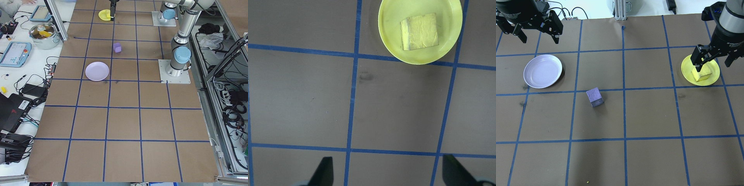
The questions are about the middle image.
1. Do you know how wide the yellow block at [419, 31] is (cm)? Answer in JSON.
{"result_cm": 7.4}
2. camera to the yellow plate at [391, 23] distance pls
I need it in cm. Answer in JSON.
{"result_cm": 39.4}
